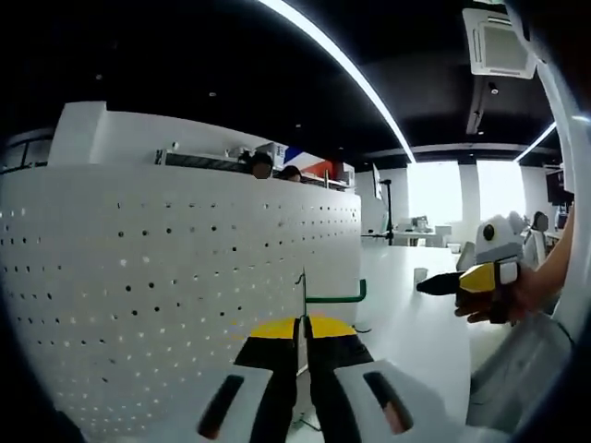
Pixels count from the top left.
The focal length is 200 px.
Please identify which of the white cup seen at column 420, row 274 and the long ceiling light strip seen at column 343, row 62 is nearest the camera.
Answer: The white cup
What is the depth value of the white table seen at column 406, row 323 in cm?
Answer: Approx. 46.6 centimetres
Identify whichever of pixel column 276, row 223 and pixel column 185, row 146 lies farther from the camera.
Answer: Pixel column 185, row 146
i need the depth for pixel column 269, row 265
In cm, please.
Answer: Approx. 26.1 centimetres
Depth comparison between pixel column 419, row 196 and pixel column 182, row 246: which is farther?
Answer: Pixel column 419, row 196
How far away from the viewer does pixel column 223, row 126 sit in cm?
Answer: Approx. 267.3 centimetres
